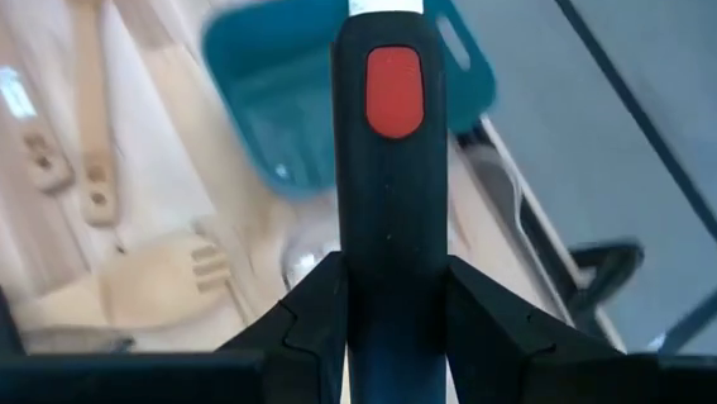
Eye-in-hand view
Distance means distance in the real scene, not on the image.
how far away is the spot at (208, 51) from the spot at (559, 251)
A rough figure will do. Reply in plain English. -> Just about 34 cm.
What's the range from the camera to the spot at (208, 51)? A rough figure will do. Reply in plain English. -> 28 cm from the camera.
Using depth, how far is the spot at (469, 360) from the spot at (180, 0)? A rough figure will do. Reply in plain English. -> My estimate is 40 cm.
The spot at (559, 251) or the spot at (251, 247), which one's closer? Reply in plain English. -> Pretty sure it's the spot at (251, 247).
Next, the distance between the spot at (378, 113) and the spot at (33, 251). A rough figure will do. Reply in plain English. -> About 31 cm, straight-line.
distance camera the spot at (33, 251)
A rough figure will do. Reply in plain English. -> That's 29 cm.
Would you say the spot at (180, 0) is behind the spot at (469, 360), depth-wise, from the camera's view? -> yes
